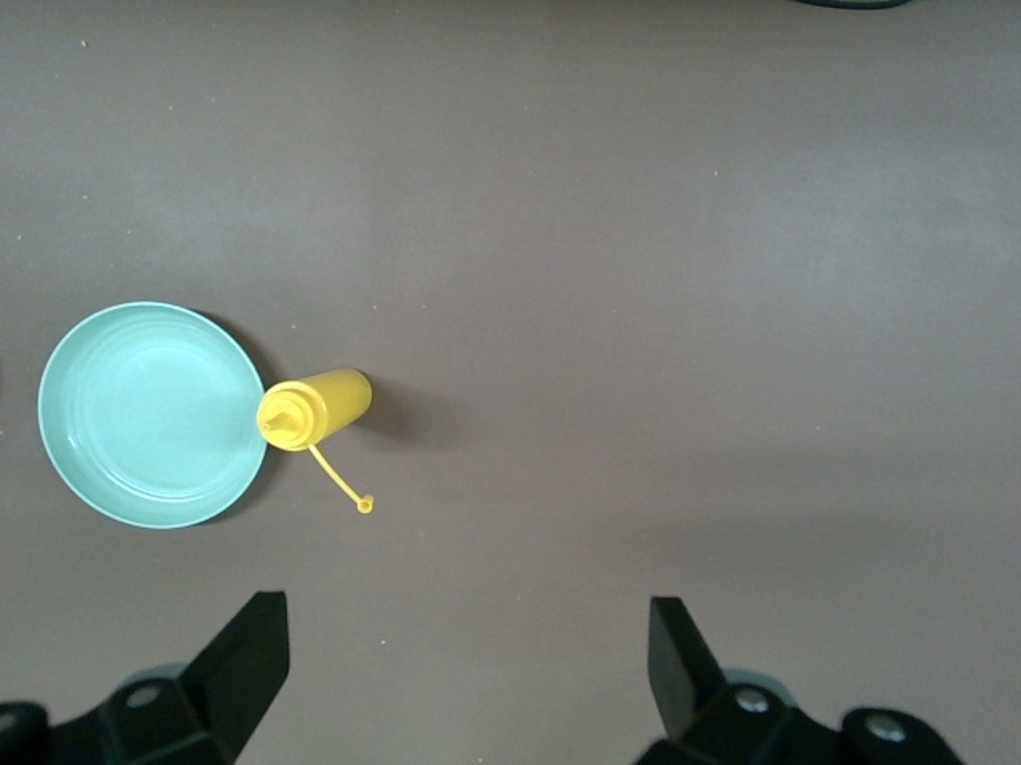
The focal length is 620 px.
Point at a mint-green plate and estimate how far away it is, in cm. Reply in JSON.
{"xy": [150, 394], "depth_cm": 54.5}
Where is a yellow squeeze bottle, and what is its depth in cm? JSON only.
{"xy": [307, 410], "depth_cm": 40.7}
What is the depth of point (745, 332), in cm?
54.3
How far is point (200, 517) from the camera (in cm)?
53.8
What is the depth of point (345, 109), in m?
0.52
